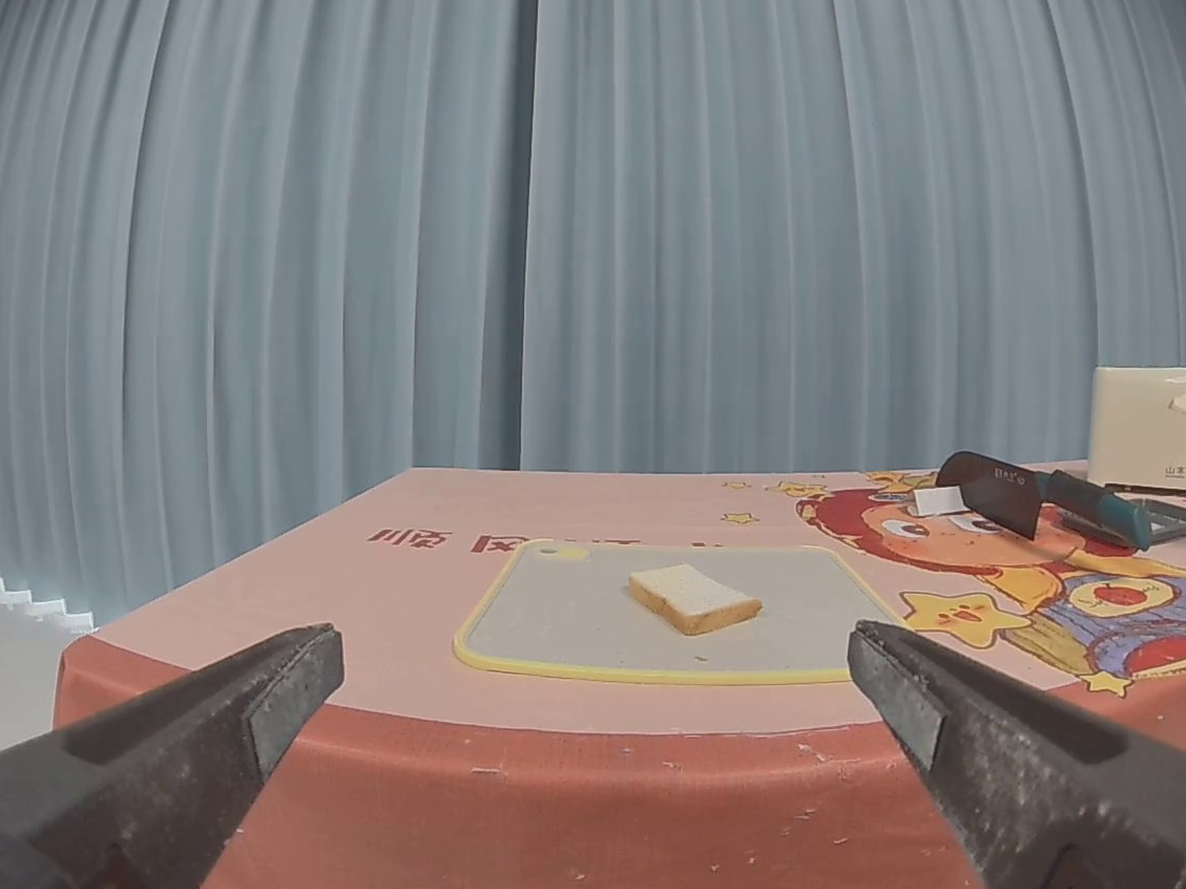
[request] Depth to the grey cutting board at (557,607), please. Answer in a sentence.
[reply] The depth of the grey cutting board at (557,607) is 31.6 centimetres.
